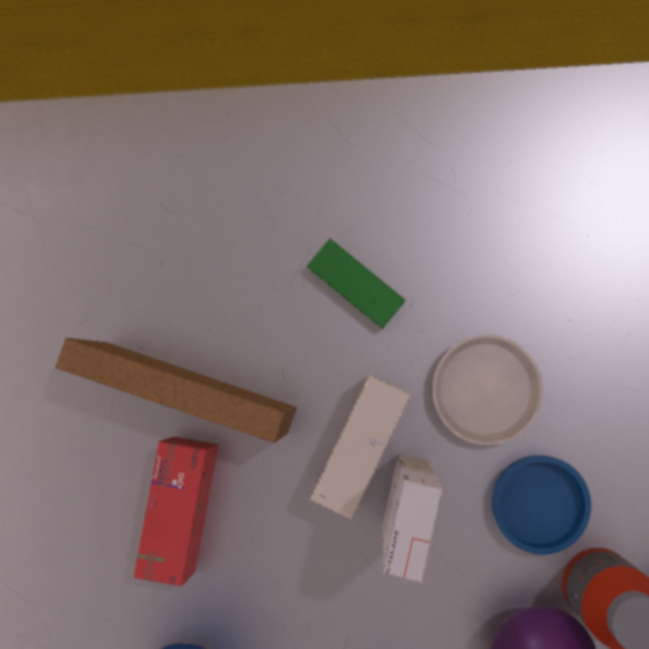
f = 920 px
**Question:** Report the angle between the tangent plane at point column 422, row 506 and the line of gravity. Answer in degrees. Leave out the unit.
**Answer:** 90

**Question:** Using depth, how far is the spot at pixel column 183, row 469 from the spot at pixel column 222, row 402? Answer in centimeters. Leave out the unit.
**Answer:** 6.4

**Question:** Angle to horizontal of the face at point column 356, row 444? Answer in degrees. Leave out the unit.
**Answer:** 0

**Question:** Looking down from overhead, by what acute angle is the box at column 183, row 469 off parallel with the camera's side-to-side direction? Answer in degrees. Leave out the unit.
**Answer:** 80

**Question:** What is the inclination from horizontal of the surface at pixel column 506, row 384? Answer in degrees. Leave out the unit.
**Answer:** 0

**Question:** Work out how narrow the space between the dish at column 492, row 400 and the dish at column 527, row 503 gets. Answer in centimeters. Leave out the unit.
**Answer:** 1.4

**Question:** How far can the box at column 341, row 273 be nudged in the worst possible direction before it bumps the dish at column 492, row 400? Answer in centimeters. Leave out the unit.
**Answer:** 4.1

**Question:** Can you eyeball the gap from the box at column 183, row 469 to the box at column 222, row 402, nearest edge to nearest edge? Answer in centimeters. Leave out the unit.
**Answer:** 2.1

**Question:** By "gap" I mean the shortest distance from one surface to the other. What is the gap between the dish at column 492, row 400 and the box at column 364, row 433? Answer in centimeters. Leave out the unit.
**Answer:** 1.5

